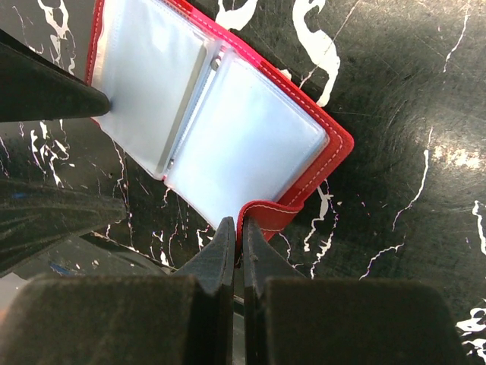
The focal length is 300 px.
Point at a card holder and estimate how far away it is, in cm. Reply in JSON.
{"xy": [211, 121], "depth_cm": 15.8}
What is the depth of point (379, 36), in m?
0.12
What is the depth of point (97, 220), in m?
0.14
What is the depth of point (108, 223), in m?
0.15
